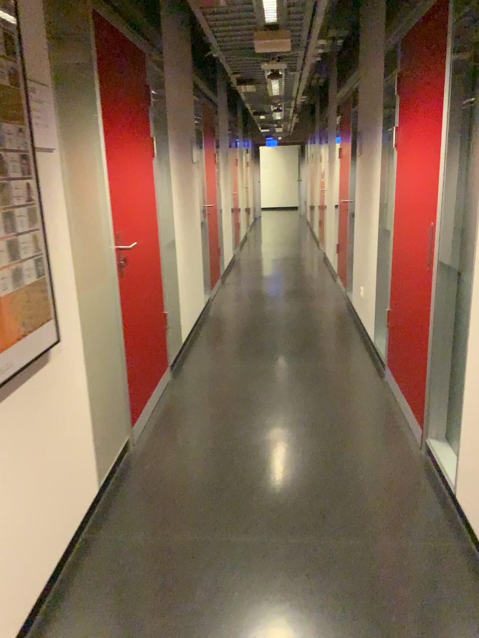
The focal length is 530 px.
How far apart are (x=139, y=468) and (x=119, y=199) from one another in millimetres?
1355

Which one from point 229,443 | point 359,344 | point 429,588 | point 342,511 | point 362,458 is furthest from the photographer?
point 359,344

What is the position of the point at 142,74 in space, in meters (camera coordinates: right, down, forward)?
(-0.54, -1.32, 2.97)

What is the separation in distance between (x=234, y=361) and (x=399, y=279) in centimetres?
144

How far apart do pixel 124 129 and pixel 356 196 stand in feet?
8.47

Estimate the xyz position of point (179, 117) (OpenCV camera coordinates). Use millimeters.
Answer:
(-457, -1515, 4133)

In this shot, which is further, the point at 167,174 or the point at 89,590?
the point at 167,174

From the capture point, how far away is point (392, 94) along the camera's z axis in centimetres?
347

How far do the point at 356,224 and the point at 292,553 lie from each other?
11.1 feet

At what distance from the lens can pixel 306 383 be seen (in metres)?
3.58

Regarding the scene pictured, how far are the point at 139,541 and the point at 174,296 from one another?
216cm

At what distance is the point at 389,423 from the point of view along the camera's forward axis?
117 inches

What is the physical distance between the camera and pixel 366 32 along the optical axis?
13.4 ft

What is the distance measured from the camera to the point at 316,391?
3.46 metres

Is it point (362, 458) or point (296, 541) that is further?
point (362, 458)

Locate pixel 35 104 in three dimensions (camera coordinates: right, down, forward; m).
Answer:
(-0.66, -0.68, 1.73)

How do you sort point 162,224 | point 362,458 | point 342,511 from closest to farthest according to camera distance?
point 342,511, point 362,458, point 162,224

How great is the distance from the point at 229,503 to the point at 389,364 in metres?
1.60

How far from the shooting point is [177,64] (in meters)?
4.08

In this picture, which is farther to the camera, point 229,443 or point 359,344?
point 359,344

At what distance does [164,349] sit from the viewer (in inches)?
146

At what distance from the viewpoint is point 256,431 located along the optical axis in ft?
9.73

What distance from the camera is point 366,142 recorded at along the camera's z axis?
4289mm
